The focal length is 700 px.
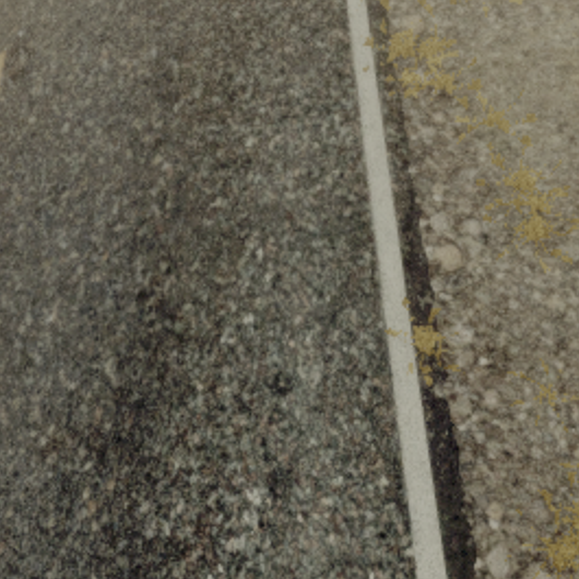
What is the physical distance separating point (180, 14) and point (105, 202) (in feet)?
7.02

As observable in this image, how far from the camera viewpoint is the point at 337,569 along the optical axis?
4.47 metres

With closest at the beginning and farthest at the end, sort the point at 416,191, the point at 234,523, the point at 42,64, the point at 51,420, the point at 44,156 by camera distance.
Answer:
the point at 234,523, the point at 51,420, the point at 416,191, the point at 44,156, the point at 42,64

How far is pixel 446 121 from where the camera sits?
575cm

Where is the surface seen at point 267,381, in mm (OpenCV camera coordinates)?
(-174, 612, 4971)

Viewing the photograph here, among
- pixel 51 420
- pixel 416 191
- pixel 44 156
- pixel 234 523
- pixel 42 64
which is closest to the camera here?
pixel 234 523

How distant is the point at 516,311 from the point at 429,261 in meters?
0.69

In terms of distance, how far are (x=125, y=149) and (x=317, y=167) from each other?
1.72 metres

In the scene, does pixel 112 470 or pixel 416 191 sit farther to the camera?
pixel 416 191

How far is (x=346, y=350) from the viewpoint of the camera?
499 centimetres

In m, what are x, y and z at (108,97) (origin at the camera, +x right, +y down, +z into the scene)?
(-1.70, -1.81, 6.23)

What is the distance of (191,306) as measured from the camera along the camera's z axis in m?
5.27

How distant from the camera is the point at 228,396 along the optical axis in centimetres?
497

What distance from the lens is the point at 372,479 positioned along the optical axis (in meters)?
4.65

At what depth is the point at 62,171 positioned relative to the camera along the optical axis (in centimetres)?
598

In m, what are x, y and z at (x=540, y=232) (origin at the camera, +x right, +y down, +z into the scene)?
(1.75, -0.43, 5.10)

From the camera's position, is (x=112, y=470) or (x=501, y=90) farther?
(x=501, y=90)

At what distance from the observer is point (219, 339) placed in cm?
514

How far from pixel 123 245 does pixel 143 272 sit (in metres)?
0.31

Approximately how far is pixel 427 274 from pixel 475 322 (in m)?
0.48

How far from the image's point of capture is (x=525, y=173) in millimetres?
5345

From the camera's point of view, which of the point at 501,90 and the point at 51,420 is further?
the point at 501,90

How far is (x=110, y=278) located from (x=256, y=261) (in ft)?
3.88
